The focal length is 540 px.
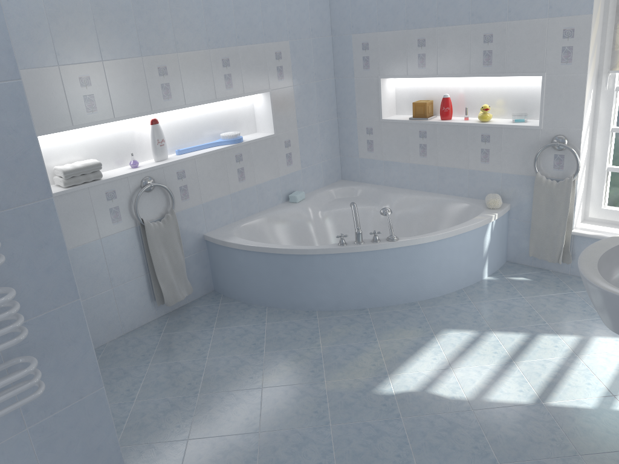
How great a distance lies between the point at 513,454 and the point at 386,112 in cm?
285

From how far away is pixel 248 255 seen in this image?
11.7ft

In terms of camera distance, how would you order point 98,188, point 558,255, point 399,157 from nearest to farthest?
1. point 98,188
2. point 558,255
3. point 399,157

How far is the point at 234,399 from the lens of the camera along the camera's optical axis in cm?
274

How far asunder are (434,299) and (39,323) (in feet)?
8.29

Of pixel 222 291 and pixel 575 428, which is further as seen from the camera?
pixel 222 291

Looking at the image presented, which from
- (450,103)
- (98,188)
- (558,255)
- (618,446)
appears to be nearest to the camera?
(618,446)

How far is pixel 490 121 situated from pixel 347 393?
2.22 m

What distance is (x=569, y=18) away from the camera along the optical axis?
319 cm

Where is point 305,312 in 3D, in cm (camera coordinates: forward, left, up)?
(352, 3, -53)

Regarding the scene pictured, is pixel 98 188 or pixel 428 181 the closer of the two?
pixel 98 188

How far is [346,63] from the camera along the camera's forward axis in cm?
439

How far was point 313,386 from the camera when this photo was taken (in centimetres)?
277

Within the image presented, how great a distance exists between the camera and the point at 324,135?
4549 mm

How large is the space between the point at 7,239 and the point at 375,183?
3.42 meters

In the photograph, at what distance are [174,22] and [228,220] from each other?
138 centimetres

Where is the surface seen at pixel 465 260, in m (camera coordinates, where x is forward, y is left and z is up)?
(3.57, -1.04, -0.19)

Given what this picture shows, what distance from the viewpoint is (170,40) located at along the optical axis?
333 centimetres

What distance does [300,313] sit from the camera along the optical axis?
3506mm

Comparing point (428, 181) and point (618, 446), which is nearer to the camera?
point (618, 446)

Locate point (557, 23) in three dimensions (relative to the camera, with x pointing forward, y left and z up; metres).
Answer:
(3.24, -1.50, 1.26)

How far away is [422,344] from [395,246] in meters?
0.63

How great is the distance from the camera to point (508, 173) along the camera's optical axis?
12.3 feet
